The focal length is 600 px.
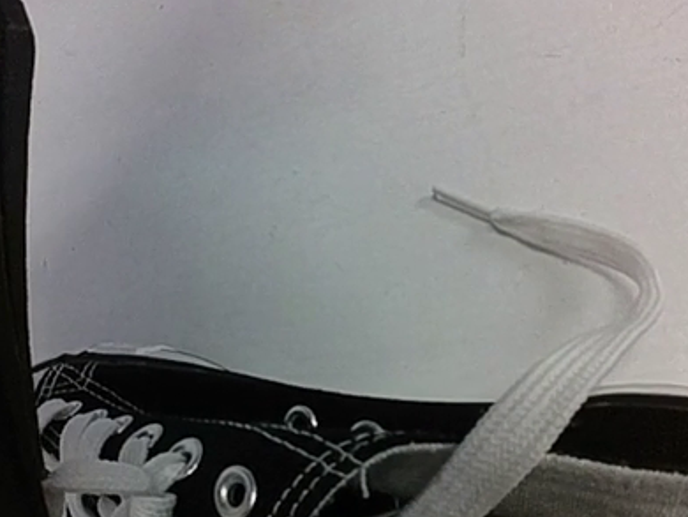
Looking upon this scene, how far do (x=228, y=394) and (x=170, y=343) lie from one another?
6.9 centimetres

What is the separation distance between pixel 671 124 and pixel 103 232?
20.9 centimetres

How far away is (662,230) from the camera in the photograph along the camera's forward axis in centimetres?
12.5

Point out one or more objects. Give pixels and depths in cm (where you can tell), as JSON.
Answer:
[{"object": "white rubber sole", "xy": [665, 390]}, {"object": "white table", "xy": [471, 74], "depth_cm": 16.3}]

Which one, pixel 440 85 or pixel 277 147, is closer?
pixel 440 85

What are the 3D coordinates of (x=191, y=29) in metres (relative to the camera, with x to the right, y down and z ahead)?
(-0.065, -0.100, 0.242)

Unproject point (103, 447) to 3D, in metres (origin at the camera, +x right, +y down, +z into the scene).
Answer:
(-0.053, 0.041, 0.120)

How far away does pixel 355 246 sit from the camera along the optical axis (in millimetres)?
168

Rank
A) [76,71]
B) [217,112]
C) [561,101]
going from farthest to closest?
[76,71], [217,112], [561,101]

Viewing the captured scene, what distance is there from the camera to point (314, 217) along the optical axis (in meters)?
0.18

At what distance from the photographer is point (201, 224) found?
204 mm

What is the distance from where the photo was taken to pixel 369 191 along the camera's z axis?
0.17 m

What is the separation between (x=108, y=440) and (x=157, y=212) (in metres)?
0.12

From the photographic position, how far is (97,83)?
27.5cm

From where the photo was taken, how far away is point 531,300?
0.14m

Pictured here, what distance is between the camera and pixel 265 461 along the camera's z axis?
3.72 inches

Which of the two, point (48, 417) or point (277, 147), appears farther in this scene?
point (277, 147)

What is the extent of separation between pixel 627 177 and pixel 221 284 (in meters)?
0.13
